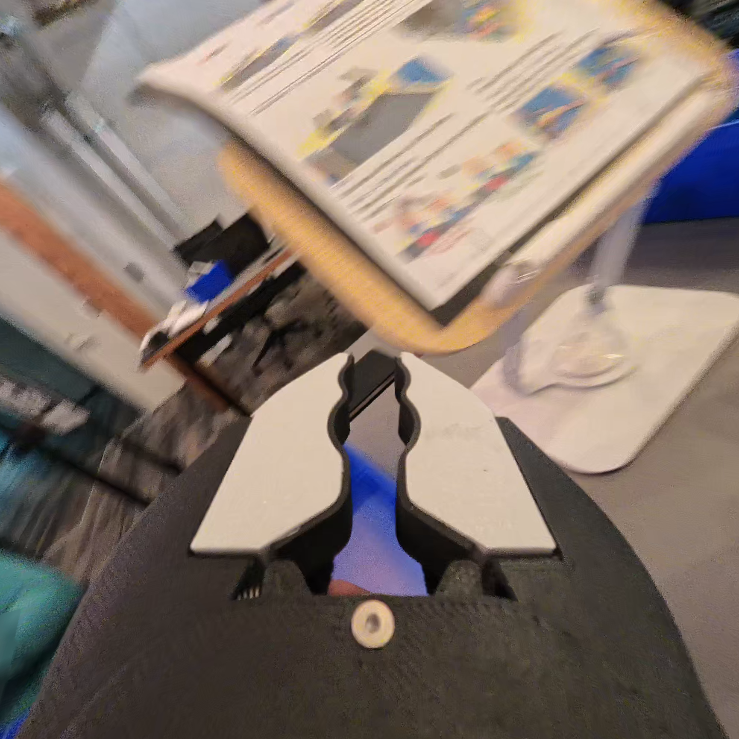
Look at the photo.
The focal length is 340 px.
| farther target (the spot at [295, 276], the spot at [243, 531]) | the spot at [295, 276] |
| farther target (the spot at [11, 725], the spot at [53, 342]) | the spot at [53, 342] |
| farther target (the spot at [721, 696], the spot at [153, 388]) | the spot at [153, 388] |
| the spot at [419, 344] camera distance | 20.4 cm |
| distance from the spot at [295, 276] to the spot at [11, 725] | 157.1 cm |
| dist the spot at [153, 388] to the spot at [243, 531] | 428.6 cm |
